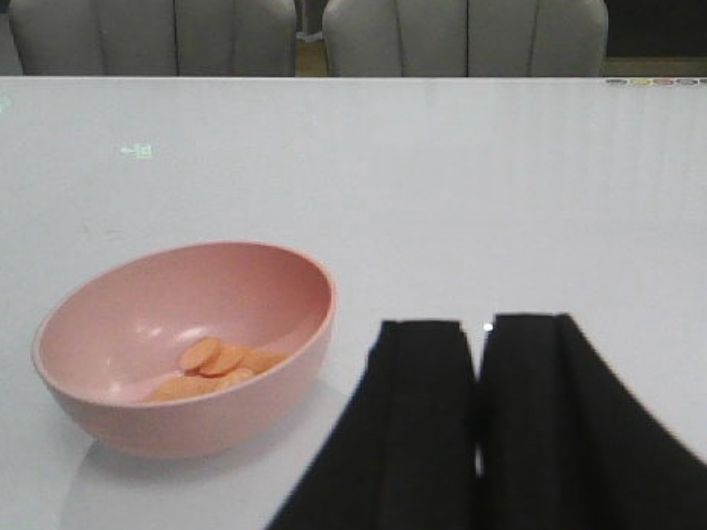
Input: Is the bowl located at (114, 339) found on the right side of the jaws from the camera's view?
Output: no
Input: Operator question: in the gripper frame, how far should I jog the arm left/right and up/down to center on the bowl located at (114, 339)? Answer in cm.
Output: left 18.0 centimeters, down 14.5 centimeters
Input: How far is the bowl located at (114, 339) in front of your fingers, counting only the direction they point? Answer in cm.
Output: 23.0 centimeters
